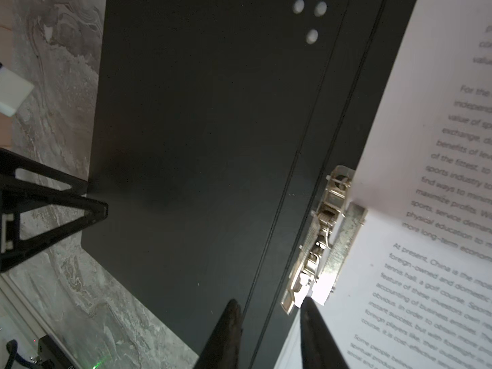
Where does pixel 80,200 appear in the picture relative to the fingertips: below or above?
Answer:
Pixel 80,200 appears above the fingertips in the picture.
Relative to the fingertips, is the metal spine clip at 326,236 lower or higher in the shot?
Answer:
The metal spine clip at 326,236 is higher in the shot.
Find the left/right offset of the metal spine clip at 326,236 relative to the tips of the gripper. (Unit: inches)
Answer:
Just about 1.6 in to the right.
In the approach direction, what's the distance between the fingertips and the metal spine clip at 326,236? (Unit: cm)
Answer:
The metal spine clip at 326,236: 5.6 cm.
